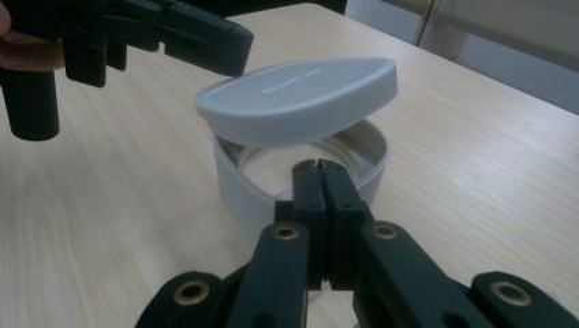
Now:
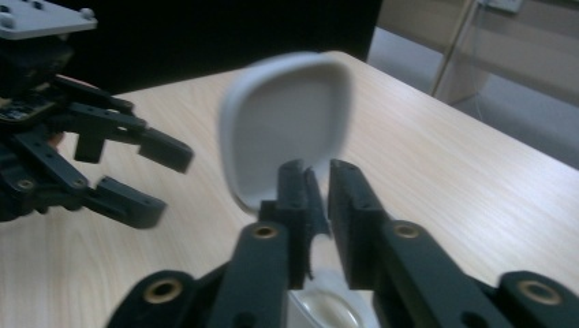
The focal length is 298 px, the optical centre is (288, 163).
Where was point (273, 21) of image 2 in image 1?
out of view
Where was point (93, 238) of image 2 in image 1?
[50, 179]
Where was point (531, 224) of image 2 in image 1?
[498, 148]
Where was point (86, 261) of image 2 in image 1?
[43, 200]
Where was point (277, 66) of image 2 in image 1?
moved
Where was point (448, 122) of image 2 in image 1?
[420, 63]
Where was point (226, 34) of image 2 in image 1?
out of view
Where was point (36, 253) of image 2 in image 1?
out of view
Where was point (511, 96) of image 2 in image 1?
[489, 57]
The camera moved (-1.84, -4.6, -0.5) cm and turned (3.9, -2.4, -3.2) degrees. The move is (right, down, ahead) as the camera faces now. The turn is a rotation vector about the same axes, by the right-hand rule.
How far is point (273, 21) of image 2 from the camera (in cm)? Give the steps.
Match in image 1: out of view, so can't triangulate
Depth ~ 85.9 cm
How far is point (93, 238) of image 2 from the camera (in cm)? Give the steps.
Match in image 1: (50, 179)
Lens distortion: small
With the camera's turn undone = (50, 179) rotated by (-3.9, 2.4, 3.2) degrees = (68, 186)
Disparity in y = 186 - 238 = -52 px
Pixels from centre = 186 - 163 = 23 px
Depth = (focal length * move down - pixels from centre * move ahead) / disparity = (298 * (-4.6) - 23 * (-0.5)) / (-52) = (-1370.8 - (-11.5)) / (-52) = -1359.3 / (-52) = 26.1 cm
